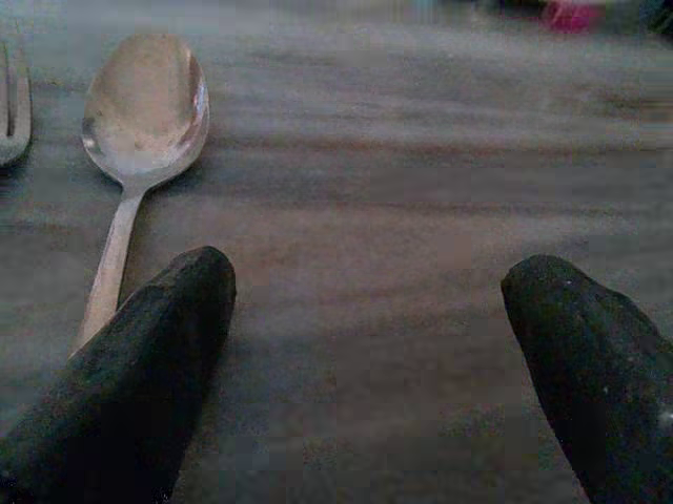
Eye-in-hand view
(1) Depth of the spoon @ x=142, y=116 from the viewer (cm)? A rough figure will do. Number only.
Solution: 13
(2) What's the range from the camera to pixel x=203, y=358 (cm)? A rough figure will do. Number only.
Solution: 8
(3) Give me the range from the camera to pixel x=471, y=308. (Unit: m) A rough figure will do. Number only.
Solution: 0.11
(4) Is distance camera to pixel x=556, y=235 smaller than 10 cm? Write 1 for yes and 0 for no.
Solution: 0
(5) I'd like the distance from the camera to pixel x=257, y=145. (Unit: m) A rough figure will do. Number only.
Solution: 0.15
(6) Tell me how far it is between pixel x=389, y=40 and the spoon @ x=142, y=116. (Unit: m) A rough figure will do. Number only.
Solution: 0.14
